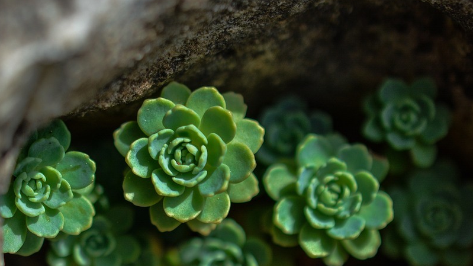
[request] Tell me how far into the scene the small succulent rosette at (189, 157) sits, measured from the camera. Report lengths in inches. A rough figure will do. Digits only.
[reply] 7
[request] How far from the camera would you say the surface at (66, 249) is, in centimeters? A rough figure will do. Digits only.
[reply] 19
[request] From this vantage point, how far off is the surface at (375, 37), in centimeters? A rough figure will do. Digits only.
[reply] 19
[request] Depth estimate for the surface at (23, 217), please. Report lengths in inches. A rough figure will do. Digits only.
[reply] 7
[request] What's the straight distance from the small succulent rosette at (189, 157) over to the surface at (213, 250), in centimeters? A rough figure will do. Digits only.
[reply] 3
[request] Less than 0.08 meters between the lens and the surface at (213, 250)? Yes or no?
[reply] no
